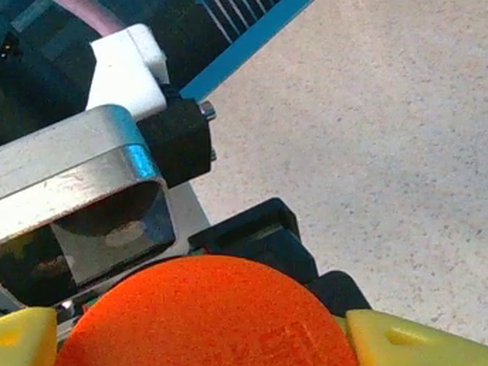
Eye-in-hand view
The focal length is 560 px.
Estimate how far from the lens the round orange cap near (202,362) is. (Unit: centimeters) 7.9 centimeters.
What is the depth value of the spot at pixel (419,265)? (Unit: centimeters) 48.8 centimeters.
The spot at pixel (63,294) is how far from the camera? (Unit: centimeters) 13.5 centimeters.
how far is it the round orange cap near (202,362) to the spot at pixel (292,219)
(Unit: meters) 0.107 meters.
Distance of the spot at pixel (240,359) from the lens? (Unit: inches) 3.1 inches.
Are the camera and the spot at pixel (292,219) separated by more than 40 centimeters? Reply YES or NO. NO.
